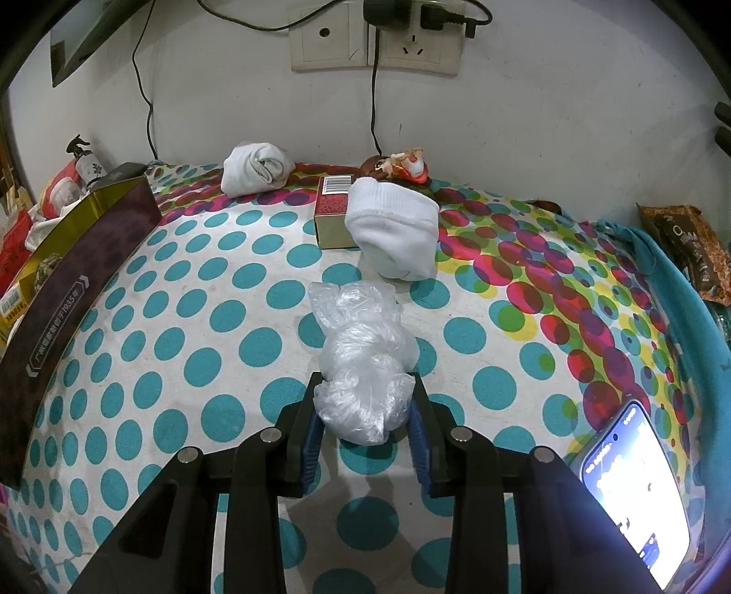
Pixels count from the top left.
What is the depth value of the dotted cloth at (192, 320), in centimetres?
15.3 cm
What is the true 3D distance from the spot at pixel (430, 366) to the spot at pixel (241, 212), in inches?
8.3 in
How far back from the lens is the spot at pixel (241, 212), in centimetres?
22.9 cm
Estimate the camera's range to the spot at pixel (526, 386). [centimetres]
12.5 cm
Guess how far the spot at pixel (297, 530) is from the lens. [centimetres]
8.6 cm
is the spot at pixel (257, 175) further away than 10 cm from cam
Yes
